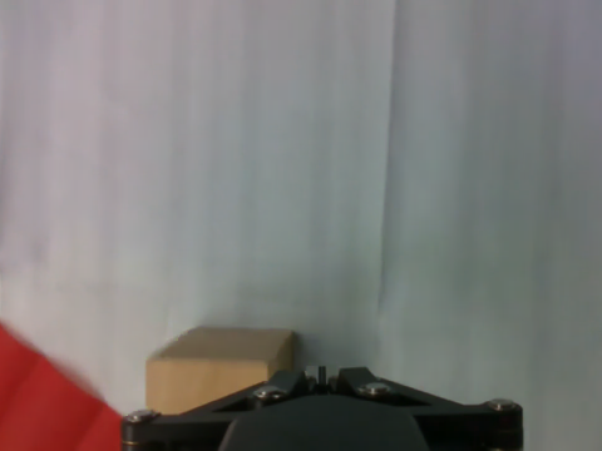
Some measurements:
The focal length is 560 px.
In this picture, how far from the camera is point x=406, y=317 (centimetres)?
30.6
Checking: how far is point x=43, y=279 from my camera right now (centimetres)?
33.4
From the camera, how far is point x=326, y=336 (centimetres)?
31.3
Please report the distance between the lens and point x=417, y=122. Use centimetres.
29.8
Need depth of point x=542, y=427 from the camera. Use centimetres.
30.0
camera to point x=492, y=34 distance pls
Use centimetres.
28.9
